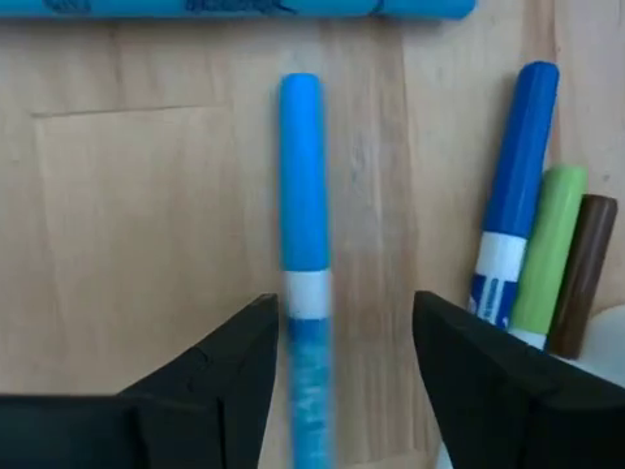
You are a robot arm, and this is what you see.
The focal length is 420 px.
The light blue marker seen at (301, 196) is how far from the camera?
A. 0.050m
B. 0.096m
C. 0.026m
B. 0.096m

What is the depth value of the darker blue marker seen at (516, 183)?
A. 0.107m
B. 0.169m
A. 0.107m

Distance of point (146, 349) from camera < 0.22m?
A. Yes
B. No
A. Yes

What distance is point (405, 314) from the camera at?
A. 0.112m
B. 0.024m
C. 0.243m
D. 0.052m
A. 0.112m

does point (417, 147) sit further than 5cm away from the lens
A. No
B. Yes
B. Yes

